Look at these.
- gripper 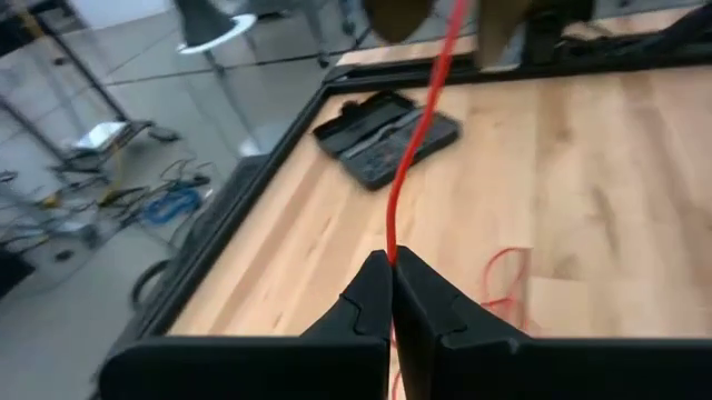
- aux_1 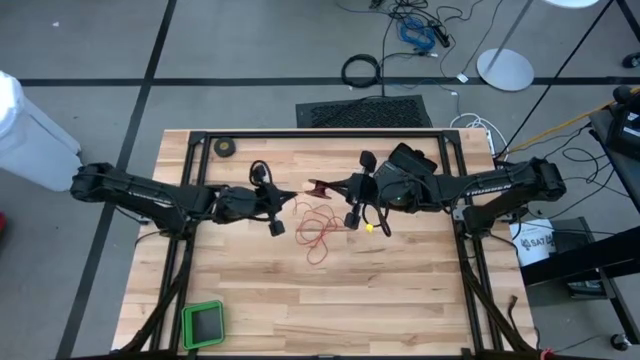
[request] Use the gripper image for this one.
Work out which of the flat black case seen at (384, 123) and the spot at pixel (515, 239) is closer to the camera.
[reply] spot at pixel (515, 239)
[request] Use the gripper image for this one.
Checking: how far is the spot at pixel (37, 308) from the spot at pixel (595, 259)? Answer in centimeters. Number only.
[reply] 226.5
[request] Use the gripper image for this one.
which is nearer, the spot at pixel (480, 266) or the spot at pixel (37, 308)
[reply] spot at pixel (480, 266)
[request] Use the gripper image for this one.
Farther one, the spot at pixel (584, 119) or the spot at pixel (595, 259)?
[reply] spot at pixel (584, 119)
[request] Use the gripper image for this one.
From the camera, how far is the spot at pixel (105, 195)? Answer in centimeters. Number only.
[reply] 225.4
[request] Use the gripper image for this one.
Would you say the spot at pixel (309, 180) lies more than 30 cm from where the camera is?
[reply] Yes
